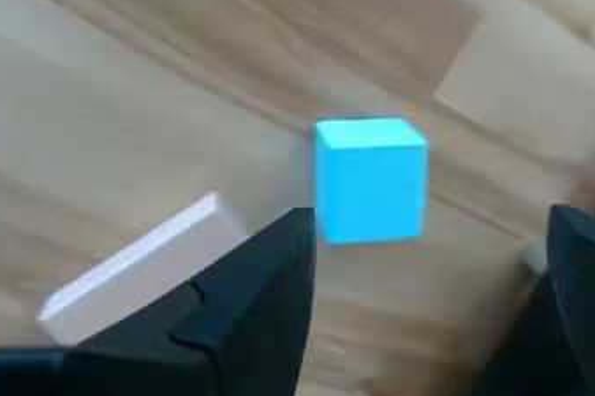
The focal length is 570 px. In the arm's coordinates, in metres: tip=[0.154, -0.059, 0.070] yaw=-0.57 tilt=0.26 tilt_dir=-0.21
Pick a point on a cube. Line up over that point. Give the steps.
Cube: pixel (370, 150)
Going straight down, the gripper lands at: (374, 144)
Offset right in the picture: about -0.001 m
Offset up in the picture: about -0.002 m
Picture right, in the arm's axes = (cos(yaw), sin(yaw)) = (cos(-0.57), sin(-0.57)) = (0.842, -0.540)
Picture up, in the arm's axes = (-sin(yaw), cos(yaw)) = (0.540, 0.842)
Move = offset right * picture right + offset up * picture up = -0.001 * (0.842, -0.540) + (-0.002) * (0.540, 0.842) = (-0.002, -0.001) m
New position = tip + move = (0.154, -0.059) + (-0.002, -0.001) = (0.152, -0.060) m
Length of the move = sqrt((-0.002)^2 + (-0.001)^2) = 0.002 m
Already lined up (within 0.02 m)? 0.002 < 0.02, so yes
